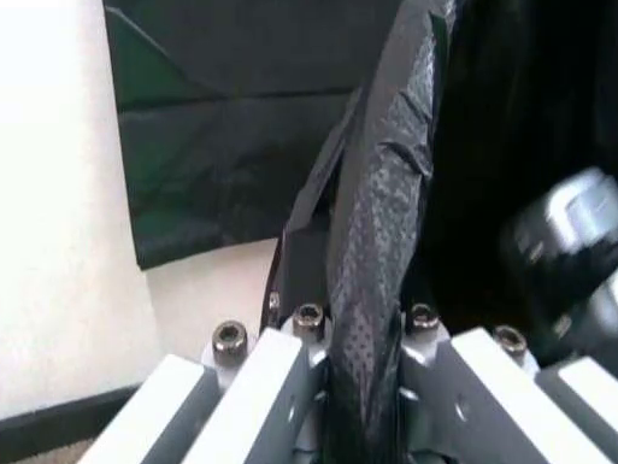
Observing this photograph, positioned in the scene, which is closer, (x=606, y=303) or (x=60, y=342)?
(x=606, y=303)

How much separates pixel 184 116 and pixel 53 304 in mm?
211

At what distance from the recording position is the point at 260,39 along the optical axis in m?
0.342

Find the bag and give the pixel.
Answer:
(388, 244)

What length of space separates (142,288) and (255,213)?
146 millimetres

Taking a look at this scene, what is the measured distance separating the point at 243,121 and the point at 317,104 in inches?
2.86

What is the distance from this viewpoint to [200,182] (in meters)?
0.371

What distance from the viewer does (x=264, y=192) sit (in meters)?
0.396

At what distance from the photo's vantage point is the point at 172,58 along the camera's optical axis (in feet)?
1.064

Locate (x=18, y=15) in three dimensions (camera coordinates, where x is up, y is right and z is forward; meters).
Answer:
(0.123, -0.220, 0.289)

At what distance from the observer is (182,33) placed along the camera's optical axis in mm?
320

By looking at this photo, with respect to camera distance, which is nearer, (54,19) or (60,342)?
(54,19)

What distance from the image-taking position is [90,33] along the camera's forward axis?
315 millimetres

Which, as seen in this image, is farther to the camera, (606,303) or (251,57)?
(251,57)

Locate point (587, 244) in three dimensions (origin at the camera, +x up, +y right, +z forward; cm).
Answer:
(-0.3, 10.6, 14.8)

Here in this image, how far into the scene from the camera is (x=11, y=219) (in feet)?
1.162

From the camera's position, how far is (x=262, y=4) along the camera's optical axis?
33.0 centimetres

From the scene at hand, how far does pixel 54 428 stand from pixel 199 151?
31.4 cm
